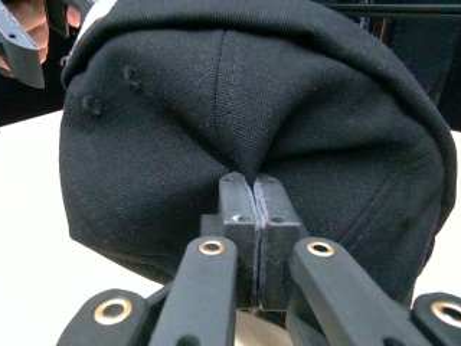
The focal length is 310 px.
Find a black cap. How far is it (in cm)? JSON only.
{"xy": [248, 87], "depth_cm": 9.7}
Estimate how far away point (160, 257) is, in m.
0.127
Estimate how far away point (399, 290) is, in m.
0.122
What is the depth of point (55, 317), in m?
0.241
